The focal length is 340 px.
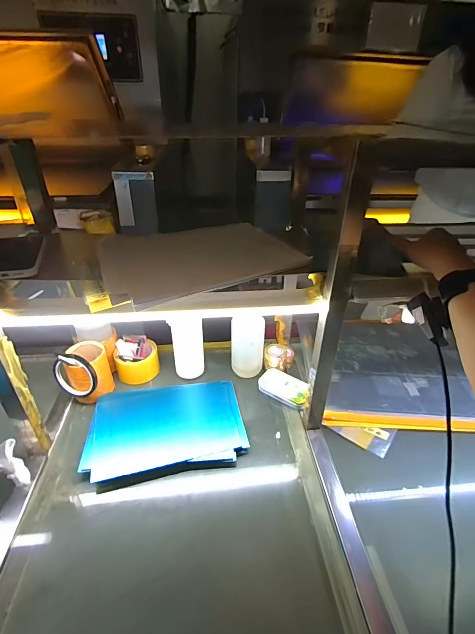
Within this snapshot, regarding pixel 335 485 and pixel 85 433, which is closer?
pixel 335 485

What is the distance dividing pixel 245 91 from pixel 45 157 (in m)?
1.16

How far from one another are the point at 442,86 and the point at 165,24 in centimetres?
194.0

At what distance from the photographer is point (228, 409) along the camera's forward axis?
65.6cm

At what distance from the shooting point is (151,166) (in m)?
1.41

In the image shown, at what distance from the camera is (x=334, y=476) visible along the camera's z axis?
569mm

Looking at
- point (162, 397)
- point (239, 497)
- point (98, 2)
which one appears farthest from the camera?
point (98, 2)

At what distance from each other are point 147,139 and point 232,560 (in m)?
1.79

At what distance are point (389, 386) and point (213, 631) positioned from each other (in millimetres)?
558

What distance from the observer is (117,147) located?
162.2 centimetres

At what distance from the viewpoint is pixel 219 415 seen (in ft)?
2.13

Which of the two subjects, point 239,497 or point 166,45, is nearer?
point 239,497

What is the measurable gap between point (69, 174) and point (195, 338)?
127.6 centimetres

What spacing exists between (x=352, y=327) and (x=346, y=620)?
0.67m

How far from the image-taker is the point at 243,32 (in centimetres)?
174.9

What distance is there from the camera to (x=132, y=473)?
56.2cm

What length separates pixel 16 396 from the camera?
50.8 centimetres

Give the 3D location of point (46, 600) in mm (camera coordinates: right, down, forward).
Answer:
(-237, 351, 418)

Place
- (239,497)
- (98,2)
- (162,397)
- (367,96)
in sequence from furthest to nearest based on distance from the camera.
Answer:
(367,96) → (98,2) → (162,397) → (239,497)

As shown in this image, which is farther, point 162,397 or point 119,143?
point 119,143

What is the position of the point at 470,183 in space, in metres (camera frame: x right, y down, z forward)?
(0.621, -0.356, 0.898)

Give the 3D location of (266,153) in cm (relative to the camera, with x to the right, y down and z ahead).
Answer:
(13.8, -79.1, 163.0)

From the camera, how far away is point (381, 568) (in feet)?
1.53
